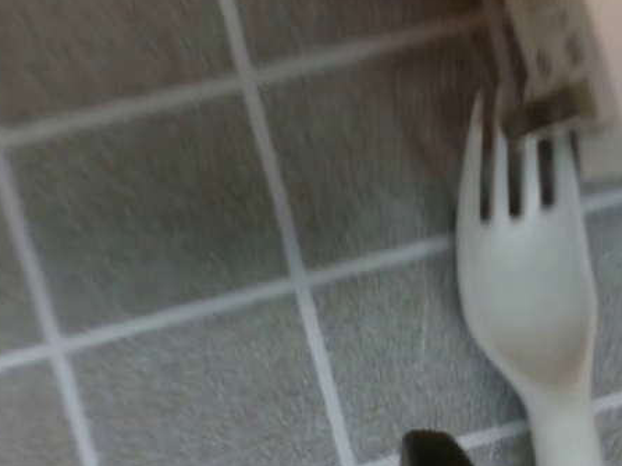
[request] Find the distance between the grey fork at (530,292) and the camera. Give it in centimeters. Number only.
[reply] 19.2
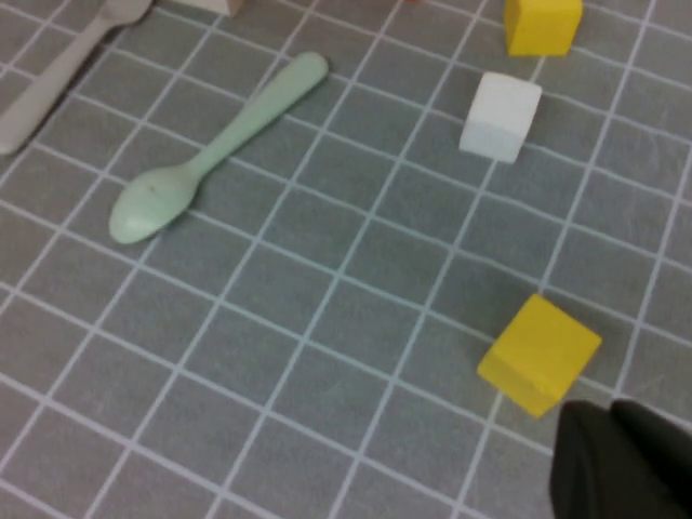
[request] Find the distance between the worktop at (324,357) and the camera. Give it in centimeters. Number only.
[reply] 31.6
